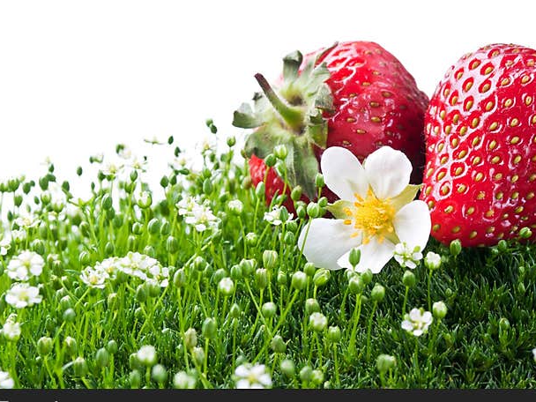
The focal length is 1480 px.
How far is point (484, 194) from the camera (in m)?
0.265
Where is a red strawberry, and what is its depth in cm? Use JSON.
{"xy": [521, 149], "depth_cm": 26.6}
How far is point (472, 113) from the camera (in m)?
0.271
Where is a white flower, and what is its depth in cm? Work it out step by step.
Pixel: (366, 211)
Endpoints: (326, 268), (405, 156)
Size in pixels = √((405 - 326)² + (268 - 156)²) = 137 px
True size ≈ 2.6 cm
Depth = focal length × true size / size in pixels = 1480 × 2.6 / 137 = 28.1 cm
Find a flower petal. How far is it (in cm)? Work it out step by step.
Pixel: (326, 241)
Endpoints: (300, 247), (357, 236)
Size in pixels = √((357 - 300)² + (247 - 236)²) = 58 px
True size ≈ 1.1 cm
Depth = focal length × true size / size in pixels = 1480 × 1.1 / 58 = 28.1 cm
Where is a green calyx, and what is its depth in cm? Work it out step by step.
Pixel: (291, 118)
Endpoints: (289, 183), (298, 51)
Size in pixels = √((298 - 289)² + (183 - 51)²) = 132 px
True size ≈ 2.6 cm
Depth = focal length × true size / size in pixels = 1480 × 2.6 / 132 = 29.2 cm
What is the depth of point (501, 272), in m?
0.275
